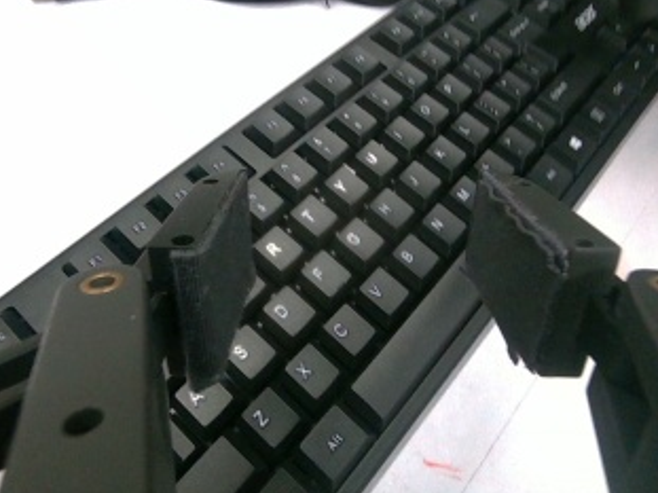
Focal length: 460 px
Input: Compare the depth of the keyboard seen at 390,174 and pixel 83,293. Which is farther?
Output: The keyboard seen at 390,174.
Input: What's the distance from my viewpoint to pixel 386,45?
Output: 8.7 inches.
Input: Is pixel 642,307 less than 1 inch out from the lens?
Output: No.
